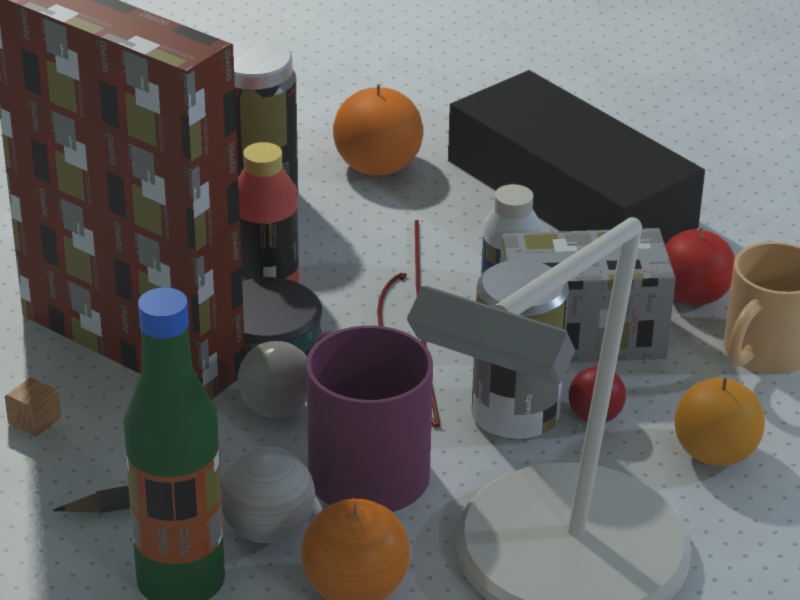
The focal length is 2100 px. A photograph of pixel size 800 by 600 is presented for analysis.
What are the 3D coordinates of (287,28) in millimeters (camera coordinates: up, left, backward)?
(266, 110, -2059)

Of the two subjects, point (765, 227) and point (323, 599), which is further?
point (765, 227)

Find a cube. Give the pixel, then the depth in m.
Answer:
(33, 406), 1.533 m

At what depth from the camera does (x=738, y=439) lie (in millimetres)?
1496

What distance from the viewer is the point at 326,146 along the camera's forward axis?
6.176 feet

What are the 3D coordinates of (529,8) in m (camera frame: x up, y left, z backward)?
(0.291, -0.129, -2.099)

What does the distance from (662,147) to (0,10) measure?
1.907 feet

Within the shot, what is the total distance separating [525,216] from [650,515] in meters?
0.295

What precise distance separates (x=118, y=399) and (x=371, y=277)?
24.9cm

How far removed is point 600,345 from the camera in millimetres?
1621

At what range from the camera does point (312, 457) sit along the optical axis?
4.875 ft

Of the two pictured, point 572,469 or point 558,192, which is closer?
point 572,469

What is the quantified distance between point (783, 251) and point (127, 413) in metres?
0.566

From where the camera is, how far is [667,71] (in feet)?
6.562

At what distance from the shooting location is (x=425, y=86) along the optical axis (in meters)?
1.971

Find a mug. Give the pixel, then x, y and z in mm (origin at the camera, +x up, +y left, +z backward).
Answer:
(765,309), at (-7, -276, -1588)

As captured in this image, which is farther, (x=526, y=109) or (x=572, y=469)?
(x=526, y=109)

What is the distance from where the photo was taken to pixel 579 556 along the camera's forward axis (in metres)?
1.425

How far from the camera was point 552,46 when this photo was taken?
2.037 metres
